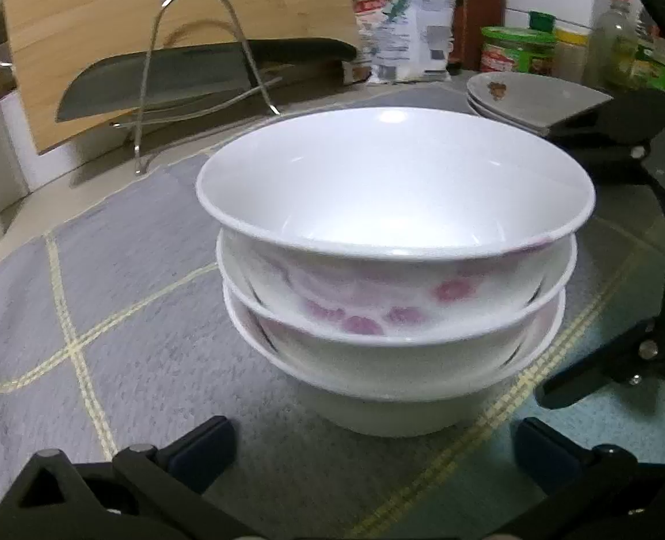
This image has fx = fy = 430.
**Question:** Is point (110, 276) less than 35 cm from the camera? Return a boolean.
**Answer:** True

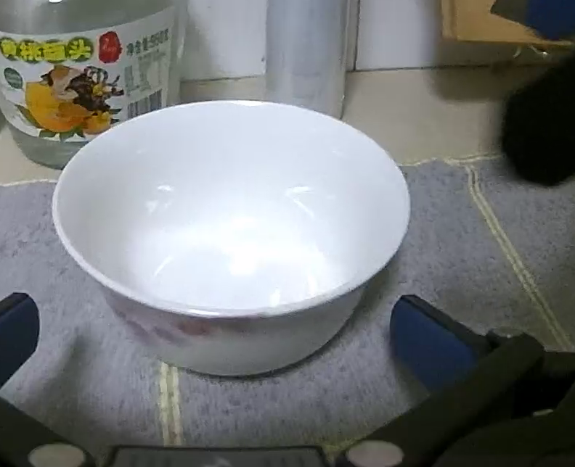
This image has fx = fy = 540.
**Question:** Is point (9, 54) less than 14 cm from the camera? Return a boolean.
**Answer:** False

